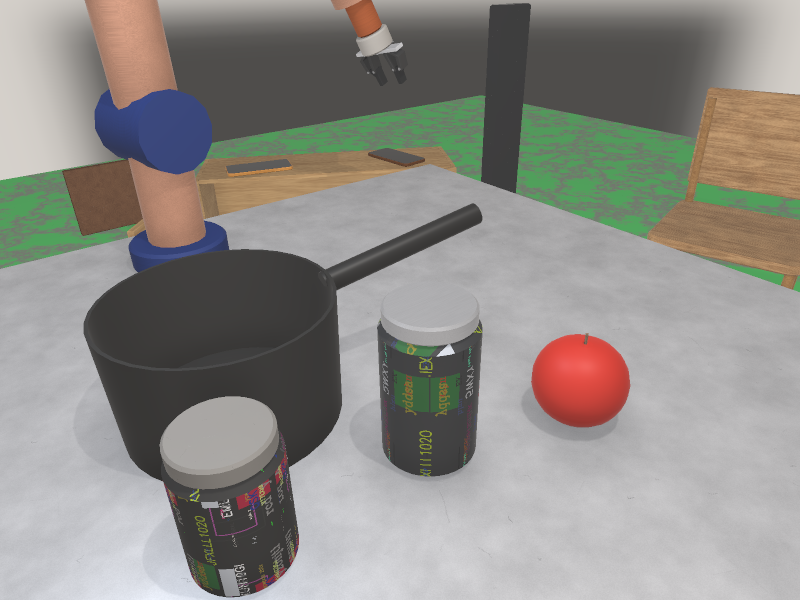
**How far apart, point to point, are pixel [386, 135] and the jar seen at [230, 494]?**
481.5 cm

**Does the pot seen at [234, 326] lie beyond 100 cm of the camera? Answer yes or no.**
no

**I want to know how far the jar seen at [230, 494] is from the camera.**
33.5 cm

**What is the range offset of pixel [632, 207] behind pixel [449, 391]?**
294.7 cm

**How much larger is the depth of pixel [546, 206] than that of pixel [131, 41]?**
32.7 cm

